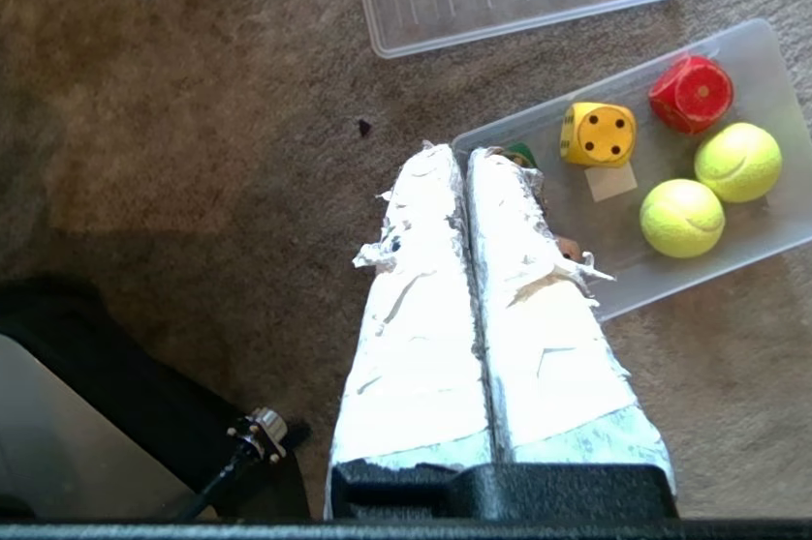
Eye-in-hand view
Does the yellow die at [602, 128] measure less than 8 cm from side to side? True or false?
true
